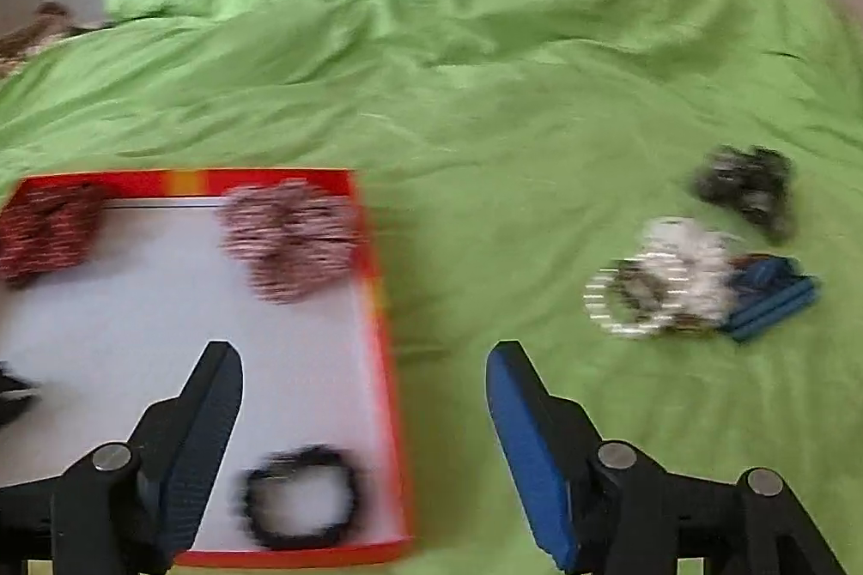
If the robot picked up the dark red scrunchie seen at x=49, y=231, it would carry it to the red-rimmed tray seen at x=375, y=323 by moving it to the right in the frame.
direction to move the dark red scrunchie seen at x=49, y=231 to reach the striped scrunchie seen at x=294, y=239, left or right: right
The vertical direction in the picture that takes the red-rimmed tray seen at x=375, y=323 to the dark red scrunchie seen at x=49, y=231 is up.
